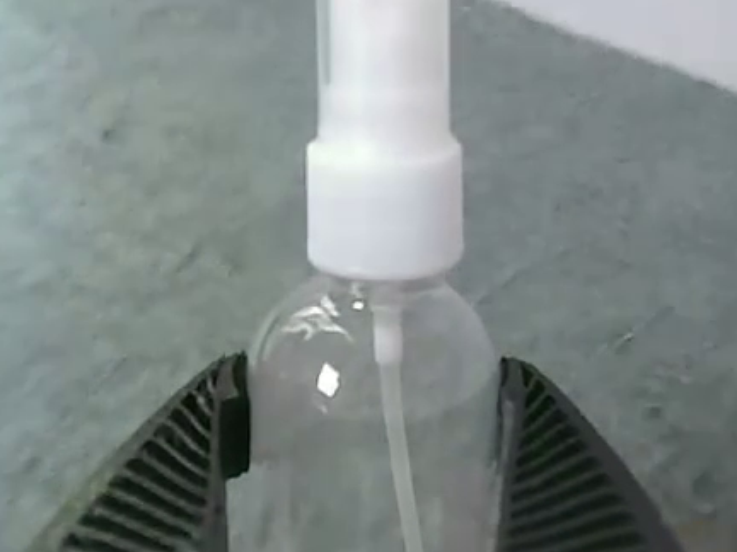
Which one is less deep in the scene, the spot at <50, 443> or the spot at <553, 101>?
spot at <50, 443>
Find the distance between the spot at <234, 368> and the spot at <553, 101>. Give it in cm. Just the number.
32.5
How far does the camera sit from the bottle at pixel <374, 394>? Give it in cm. Just the number.
12.0
Let me know the depth of the spot at <545, 506>. Give it in cm. Just the number.
9.7
What's the distance from my viewpoint to the spot at <650, 147>? Give it in cm. Just the number.
38.5
In terms of depth, which comes first from the camera: the spot at <234, 368> or the spot at <616, 145>?
spot at <234, 368>
